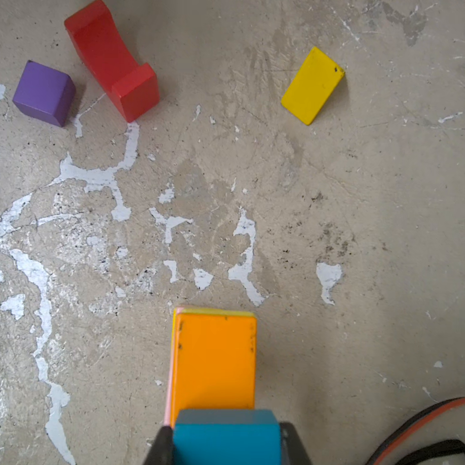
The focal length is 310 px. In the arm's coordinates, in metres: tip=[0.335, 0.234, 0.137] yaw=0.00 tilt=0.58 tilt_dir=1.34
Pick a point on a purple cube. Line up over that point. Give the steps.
Purple cube: pixel (43, 97)
Going straight down, the gripper lands at: (216, 445)
Error right in the picture ≈ -0.101 m
Error up in the picture ≈ 0.171 m
Picture right, in the arm's axes = (cos(yaw), sin(yaw)) = (cos(0.00), sin(0.00)) = (1.000, 0.000)
Picture up, in the arm's axes = (-sin(yaw), cos(yaw)) = (0.000, 1.000)
Move = error right × picture right + error up × picture up = -0.101 × (1.000, 0.000) + 0.171 × (0.000, 1.000) = (-0.101, 0.171) m
Goal = tip + move = (0.335, 0.234) + (-0.101, 0.171) = (0.234, 0.405) m
Distance to move = √((-0.101)² + 0.171²) = 0.199 m
Lined up already (within 0.02 m)? 0.199 ≥ 0.02, so no
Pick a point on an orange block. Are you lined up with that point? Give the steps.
Orange block: pixel (213, 355)
Going straight down, the gripper lands at: (216, 445)
Error right in the picture ≈ 0.000 m
Error up in the picture ≈ 0.024 m
Picture right, in the arm's axes = (cos(yaw), sin(yaw)) = (cos(0.00), sin(0.00)) = (1.000, 0.000)
Picture up, in the arm's axes = (-sin(yaw), cos(yaw)) = (0.000, 1.000)
Move = error right × picture right + error up × picture up = 0.000 × (1.000, 0.000) + 0.024 × (0.000, 1.000) = (0.000, 0.024) m
Goal = tip + move = (0.335, 0.234) + (0.000, 0.024) = (0.335, 0.258) m
Distance to move = √(0.000² + 0.024²) = 0.024 m
Lined up (within 0.02 m)? 0.024 ≥ 0.02, so no
